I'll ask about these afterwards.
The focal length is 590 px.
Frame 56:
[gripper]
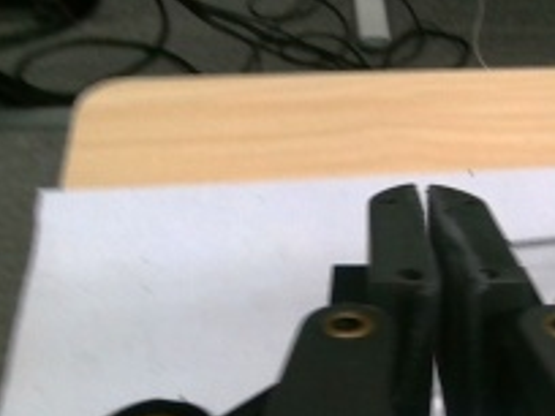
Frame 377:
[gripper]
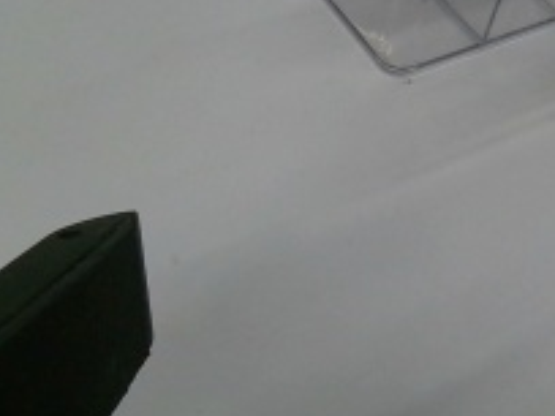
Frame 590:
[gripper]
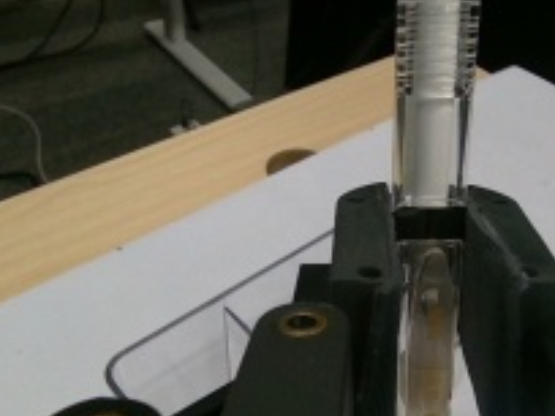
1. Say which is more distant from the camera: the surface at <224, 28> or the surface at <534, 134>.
the surface at <224, 28>
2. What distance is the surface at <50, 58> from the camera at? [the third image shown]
about 172.5cm
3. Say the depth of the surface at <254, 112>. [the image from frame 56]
about 34.5cm
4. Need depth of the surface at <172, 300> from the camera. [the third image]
about 32.5cm
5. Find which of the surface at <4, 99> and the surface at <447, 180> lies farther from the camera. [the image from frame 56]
the surface at <4, 99>
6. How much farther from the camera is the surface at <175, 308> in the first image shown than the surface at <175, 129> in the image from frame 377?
5.0cm
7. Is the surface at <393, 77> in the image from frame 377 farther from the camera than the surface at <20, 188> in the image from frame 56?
nope
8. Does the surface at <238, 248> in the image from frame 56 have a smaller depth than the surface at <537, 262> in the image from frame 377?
nope
